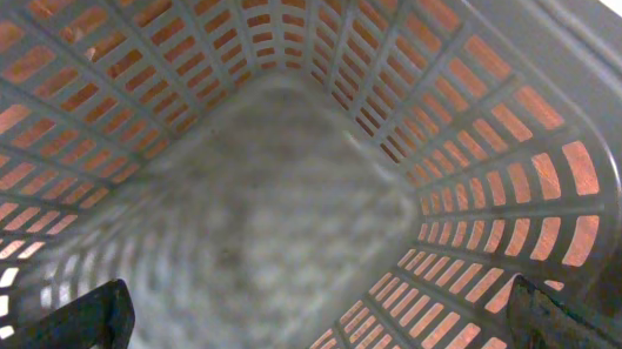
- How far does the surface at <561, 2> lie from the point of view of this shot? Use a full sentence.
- Measured from the camera, the surface at <561, 2> is 139 mm away.
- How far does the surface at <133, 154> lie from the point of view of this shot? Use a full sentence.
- Measured from the camera, the surface at <133, 154> is 349 mm away.
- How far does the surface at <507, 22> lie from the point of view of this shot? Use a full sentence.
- Measured from the camera, the surface at <507, 22> is 159 mm away.
